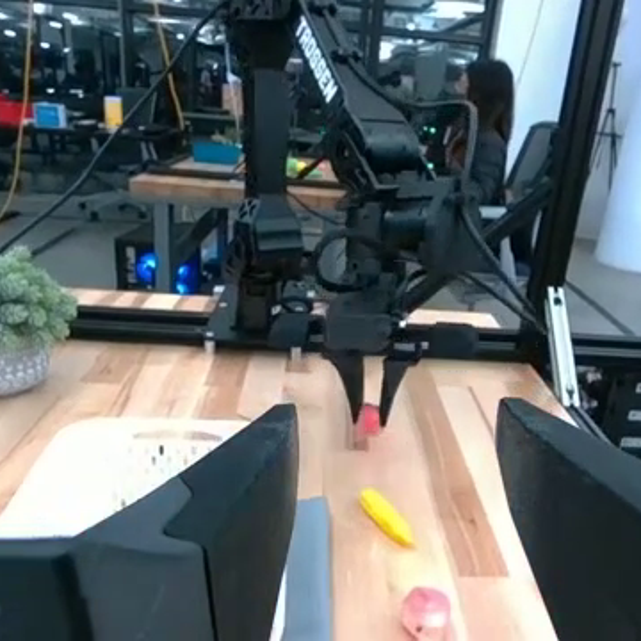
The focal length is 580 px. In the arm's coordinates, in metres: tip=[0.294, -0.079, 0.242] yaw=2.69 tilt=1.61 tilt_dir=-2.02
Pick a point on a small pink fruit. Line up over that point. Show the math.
Small pink fruit: pixel (426, 611)
Going straight down, the gripper lands: below the image
Error right in the image ≈ 0.065 m
Error up in the image ≈ 0.182 m
Image right, in the arm's axes = (cos(yaw), sin(yaw)) = (cos(2.69), sin(2.69)) = (-0.900, 0.436)
Image up, in the arm's axes = (-sin(yaw), cos(yaw)) = (-0.436, -0.900)
Move = error right · image right + error up · image up = 0.065 · (-0.900, 0.436) + 0.182 · (-0.436, -0.900) = (-0.138, -0.135) m
New position = tip + move = (0.294, -0.079) + (-0.138, -0.135) = (0.156, -0.214) m
Distance to move = √((-0.138)² + (-0.135)²) = 0.193 m
Already lined up (within 0.02 m)? 0.193 ≥ 0.02, so no
